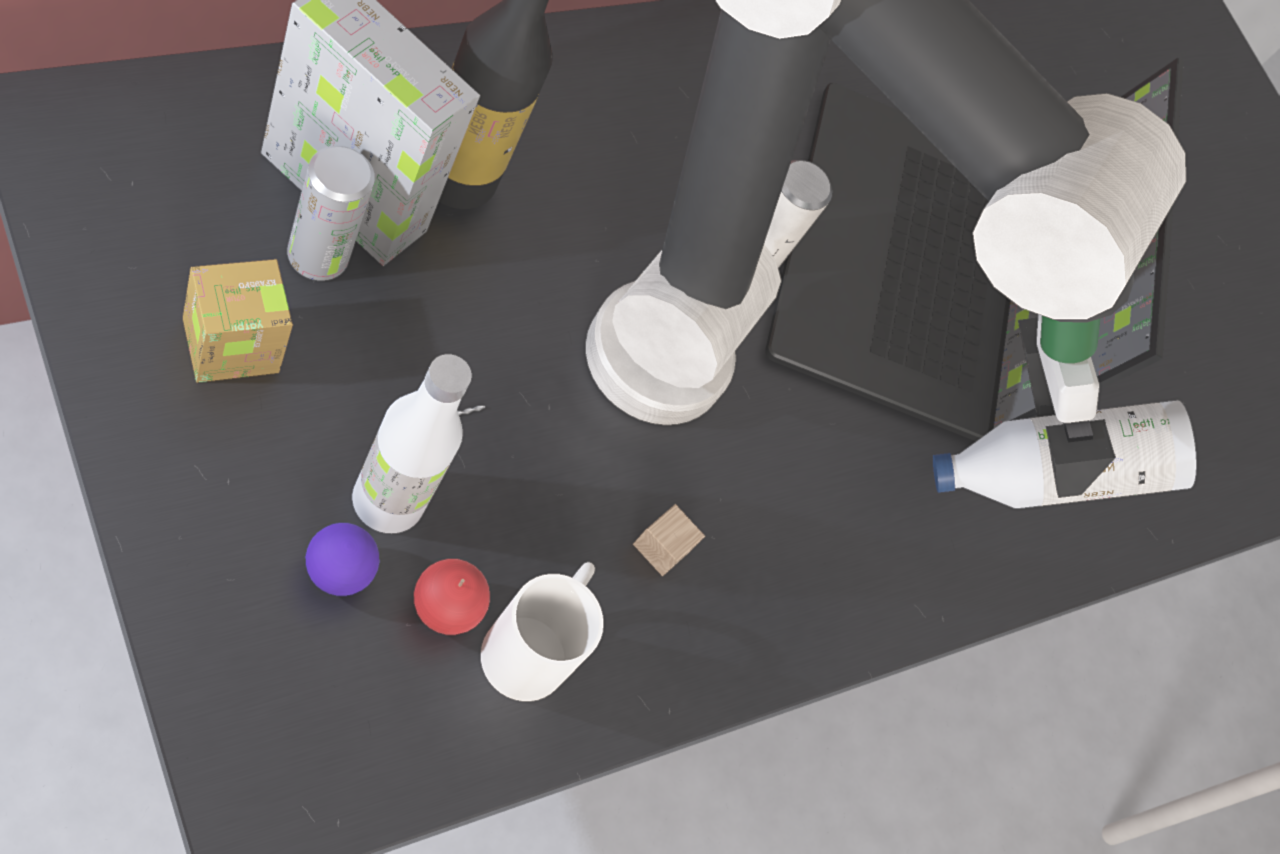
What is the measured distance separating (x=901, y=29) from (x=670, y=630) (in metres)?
0.56

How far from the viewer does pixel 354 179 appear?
1.27 metres

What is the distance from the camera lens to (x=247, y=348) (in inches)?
49.83

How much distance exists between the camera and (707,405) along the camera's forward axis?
1414mm

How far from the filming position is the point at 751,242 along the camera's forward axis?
1.24 m

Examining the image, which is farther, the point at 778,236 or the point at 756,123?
the point at 778,236

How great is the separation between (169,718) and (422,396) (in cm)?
31.1

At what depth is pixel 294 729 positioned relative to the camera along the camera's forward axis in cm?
120.2

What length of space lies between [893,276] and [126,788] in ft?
3.35

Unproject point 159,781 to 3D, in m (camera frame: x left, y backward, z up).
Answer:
(0.546, -1.800, -0.403)

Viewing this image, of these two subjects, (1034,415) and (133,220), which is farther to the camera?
(1034,415)

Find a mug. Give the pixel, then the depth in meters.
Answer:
(548,630), 1.299 meters

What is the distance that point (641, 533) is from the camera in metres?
1.37

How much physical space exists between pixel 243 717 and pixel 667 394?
45.5cm

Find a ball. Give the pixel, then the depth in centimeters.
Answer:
(342, 559), 121.4 centimeters

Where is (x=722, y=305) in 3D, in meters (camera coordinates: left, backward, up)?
(-0.068, -1.302, 0.100)

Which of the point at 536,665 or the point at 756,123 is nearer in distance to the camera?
the point at 756,123

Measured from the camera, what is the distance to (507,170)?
4.879 ft

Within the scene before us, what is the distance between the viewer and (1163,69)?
60.59 inches
